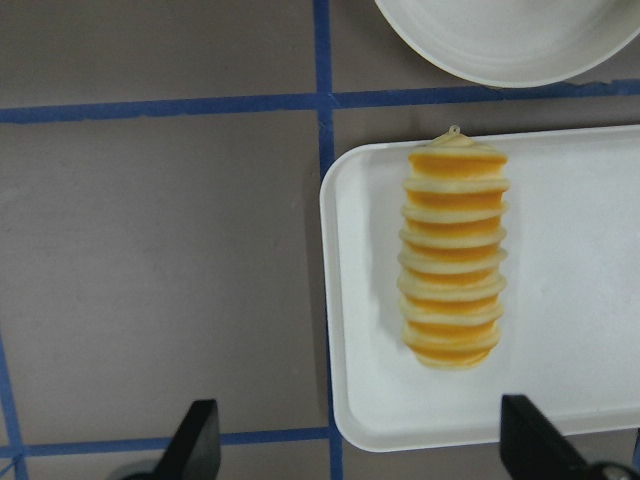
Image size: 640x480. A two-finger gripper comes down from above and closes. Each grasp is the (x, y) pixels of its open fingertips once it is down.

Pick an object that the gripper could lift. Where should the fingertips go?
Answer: [[380, 253], [516, 245]]

